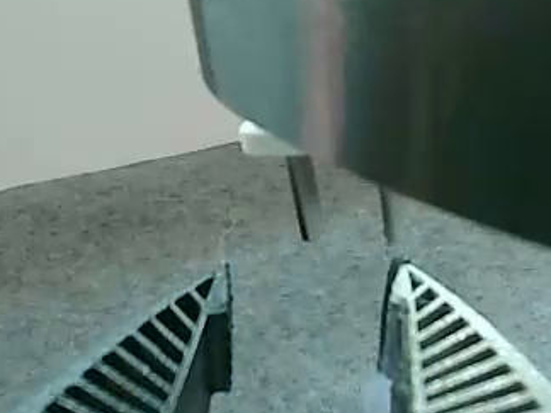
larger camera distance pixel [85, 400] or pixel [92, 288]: pixel [92, 288]
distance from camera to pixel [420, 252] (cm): 45.7
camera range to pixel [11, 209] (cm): 46.8
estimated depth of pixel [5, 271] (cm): 41.6
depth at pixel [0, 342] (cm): 36.7
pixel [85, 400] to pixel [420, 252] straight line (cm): 37.7
